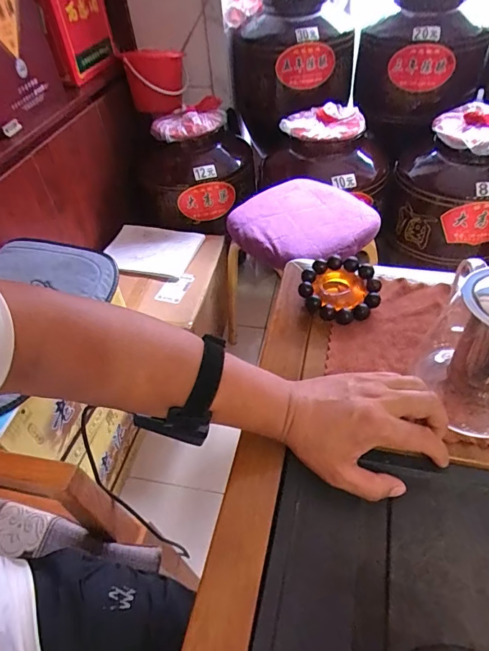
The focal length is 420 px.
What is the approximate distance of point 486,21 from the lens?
1.320m

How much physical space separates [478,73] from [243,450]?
159.2 cm

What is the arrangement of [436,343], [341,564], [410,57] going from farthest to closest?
1. [410,57]
2. [436,343]
3. [341,564]

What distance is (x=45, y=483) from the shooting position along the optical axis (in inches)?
16.95

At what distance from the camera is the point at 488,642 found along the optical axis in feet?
0.973

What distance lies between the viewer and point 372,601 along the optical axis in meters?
0.321

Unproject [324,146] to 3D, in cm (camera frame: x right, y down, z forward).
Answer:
(23.9, -53.2, 126.2)

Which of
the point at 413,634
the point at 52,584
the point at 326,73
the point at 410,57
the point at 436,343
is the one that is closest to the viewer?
the point at 413,634

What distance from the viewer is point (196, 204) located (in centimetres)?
133.2

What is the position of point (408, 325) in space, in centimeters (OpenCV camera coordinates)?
(18.9, 0.0, 49.0)

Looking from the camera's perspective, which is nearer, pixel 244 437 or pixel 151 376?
pixel 151 376

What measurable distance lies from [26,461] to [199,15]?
150.3 centimetres

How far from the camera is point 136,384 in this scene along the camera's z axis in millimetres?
304

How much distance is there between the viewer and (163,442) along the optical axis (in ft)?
3.825

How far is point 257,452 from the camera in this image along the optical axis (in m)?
0.394

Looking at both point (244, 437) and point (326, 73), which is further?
point (326, 73)

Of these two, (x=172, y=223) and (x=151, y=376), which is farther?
(x=172, y=223)

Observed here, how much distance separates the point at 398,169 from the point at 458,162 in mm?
169

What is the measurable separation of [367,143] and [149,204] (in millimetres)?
798

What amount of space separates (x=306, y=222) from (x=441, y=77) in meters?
0.765

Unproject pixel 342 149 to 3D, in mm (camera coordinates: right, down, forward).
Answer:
(291, -522, 1258)

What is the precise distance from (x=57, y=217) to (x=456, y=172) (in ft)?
3.782

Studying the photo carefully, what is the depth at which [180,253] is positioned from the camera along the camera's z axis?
1.306 meters
